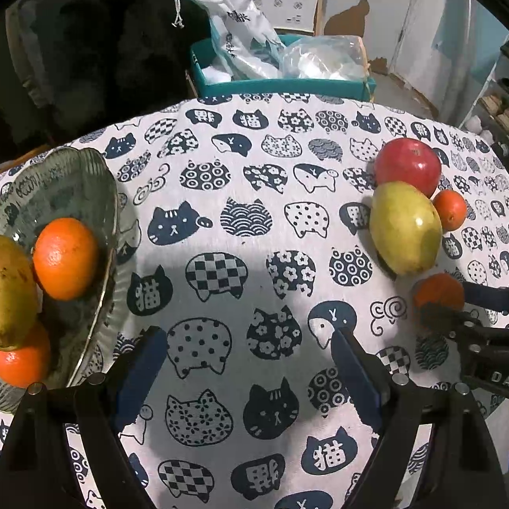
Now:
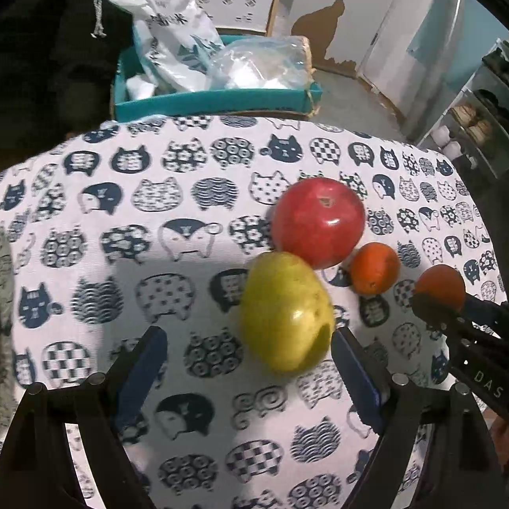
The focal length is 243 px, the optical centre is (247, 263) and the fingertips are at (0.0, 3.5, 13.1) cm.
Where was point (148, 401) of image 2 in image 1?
[300, 308]
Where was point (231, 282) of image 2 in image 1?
[355, 212]
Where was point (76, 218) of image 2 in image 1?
[213, 155]
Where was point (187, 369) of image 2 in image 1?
[332, 278]
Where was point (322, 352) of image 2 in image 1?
[434, 259]
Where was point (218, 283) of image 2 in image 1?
[345, 211]
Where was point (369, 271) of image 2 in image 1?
[448, 208]
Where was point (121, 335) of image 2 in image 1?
[273, 247]
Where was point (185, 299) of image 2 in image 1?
[322, 222]
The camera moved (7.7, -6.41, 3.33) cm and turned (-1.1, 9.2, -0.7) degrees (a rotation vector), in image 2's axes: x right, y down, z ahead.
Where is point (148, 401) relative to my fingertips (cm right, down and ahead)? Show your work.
In image 1: (300, 308)
Lens distortion: too large to triangulate
Depth by eye ≈ 13.4 cm
Right of the camera ≈ -6.7 cm
Down from the camera ≈ 9.2 cm
Offset = (right, down, depth) − fingertips = (-6.7, 9.2, 13.4) − (0.0, 3.5, 13.1) = (-6.7, 5.7, 0.3) cm
Between the fingers? no
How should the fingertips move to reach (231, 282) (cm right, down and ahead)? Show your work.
In image 1: (355, 212)
Lens distortion: too large to triangulate
Depth by eye ≈ 18.3 cm
Right of the camera = (x − centre x) × depth / focal length = (231 − 247) × 18.3 / 243 = -1.2 cm
Down from the camera = (y − centre y) × depth / focal length = (282 − 263) × 18.3 / 243 = 1.4 cm
Offset = (right, down, depth) − fingertips = (-1.2, 1.4, 18.3) − (0.0, 3.5, 13.1) = (-1.2, -2.1, 5.2) cm
Between the fingers? no
